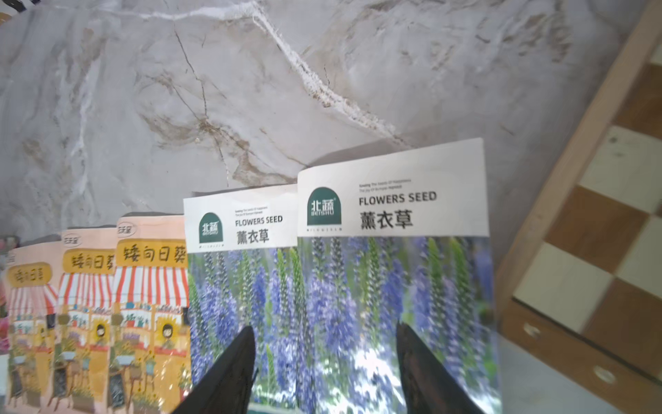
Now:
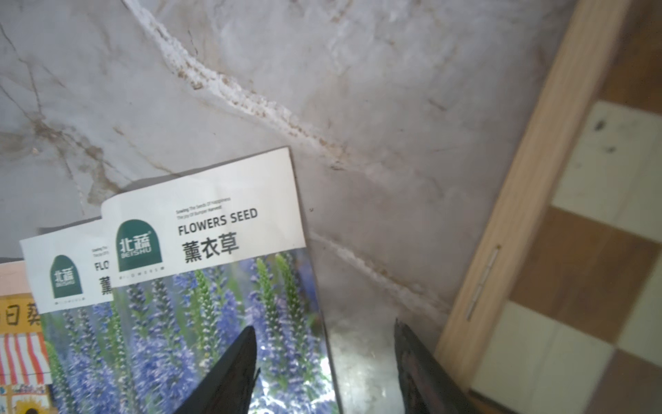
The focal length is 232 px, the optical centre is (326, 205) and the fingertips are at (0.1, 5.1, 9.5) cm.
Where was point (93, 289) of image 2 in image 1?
[231, 239]
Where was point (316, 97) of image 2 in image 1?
[416, 118]
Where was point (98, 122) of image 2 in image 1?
[248, 124]
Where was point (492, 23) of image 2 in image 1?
[554, 79]
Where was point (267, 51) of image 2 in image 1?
[382, 85]
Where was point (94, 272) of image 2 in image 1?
[234, 227]
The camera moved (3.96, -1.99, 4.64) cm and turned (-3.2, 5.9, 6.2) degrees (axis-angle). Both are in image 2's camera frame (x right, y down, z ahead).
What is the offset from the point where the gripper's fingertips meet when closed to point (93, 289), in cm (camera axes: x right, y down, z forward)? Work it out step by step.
In image 1: (231, 239)
Lens distortion: small
With the camera's turn undone = (231, 239) rotated by (3.2, -5.9, -6.2) degrees = (207, 239)
Parallax in x = 207 - 93 = 114 px
Pixels from centre = 207 - 326 = -119 px
Depth = (focal length * move right - pixels from centre * move ahead) / parallax = (232 * 3.96 - (-119) * 4.64) / 114 = (918.72 - (-552.16)) / 114 = 1470.88 / 114 = 12.9 cm
Right of the camera ~ -13.0 cm
Down from the camera ~ 4.4 cm
Offset = (right, down, depth) - fingertips = (-13.0, 4.4, 12.9) - (0.1, 5.1, 9.5) = (-13.1, -0.7, 3.4) cm
Would the fingertips close on that exact spot? no
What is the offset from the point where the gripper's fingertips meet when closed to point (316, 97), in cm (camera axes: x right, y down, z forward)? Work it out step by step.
In image 1: (416, 118)
Lens distortion: small
With the camera's turn undone = (416, 118) rotated by (3.2, -5.9, -6.2) degrees = (381, 98)
Parallax in x = 381 - 316 = 65 px
Pixels from centre = 381 - 326 = 55 px
Depth = (focal length * move right - pixels from centre * move ahead) / parallax = (232 * 3.96 - 55 * 4.64) / 65 = (918.72 - 255.2) / 65 = 663.52 / 65 = 10.2 cm
Right of the camera ~ -0.4 cm
Down from the camera ~ -4.4 cm
Offset = (right, down, depth) - fingertips = (-0.4, -4.4, 10.2) - (0.1, 5.1, 9.5) = (-0.5, -9.5, 0.7) cm
Would the fingertips close on that exact spot? no
